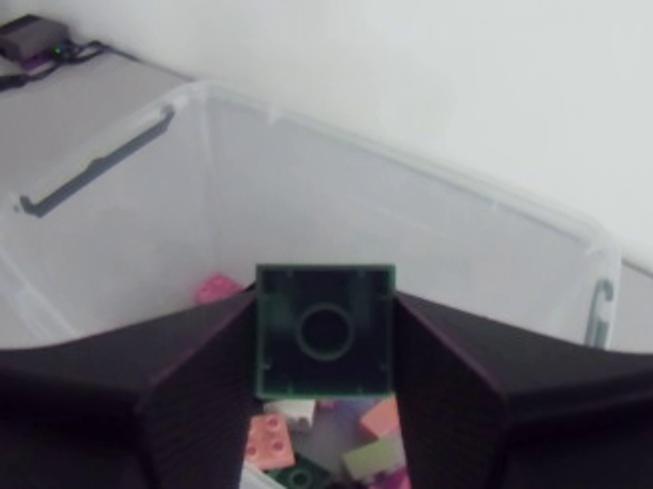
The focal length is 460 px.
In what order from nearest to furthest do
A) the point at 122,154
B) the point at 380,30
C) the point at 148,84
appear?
the point at 122,154
the point at 380,30
the point at 148,84

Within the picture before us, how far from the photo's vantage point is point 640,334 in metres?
0.35

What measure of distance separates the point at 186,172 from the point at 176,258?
0.07 meters

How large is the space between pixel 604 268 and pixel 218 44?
570 millimetres

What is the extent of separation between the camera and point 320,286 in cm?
10.0

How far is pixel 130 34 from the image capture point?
68.2cm

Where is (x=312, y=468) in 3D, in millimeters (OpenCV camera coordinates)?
(-9, 140, 259)

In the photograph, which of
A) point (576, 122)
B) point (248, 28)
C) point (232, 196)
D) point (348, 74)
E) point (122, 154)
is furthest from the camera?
point (248, 28)

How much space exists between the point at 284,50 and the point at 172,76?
241 millimetres

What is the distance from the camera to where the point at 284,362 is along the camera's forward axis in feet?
0.33

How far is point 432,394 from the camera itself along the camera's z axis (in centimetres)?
7.1

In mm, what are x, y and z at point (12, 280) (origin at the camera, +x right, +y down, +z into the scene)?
(-139, 21, 168)

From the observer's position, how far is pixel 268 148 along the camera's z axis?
0.28m

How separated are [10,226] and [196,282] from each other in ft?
0.58

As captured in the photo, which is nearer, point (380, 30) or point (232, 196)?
point (232, 196)

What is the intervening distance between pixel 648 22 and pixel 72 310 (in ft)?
1.62

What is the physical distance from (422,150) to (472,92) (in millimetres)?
100

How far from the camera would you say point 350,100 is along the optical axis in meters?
0.52

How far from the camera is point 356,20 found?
17.69 inches

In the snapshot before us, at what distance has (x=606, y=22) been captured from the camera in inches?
11.96

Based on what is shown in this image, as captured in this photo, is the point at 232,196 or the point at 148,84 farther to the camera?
the point at 148,84

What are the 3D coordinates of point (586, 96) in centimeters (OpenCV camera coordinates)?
(24.4, -13.1, 35.8)

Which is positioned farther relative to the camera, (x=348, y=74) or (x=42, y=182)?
(x=348, y=74)
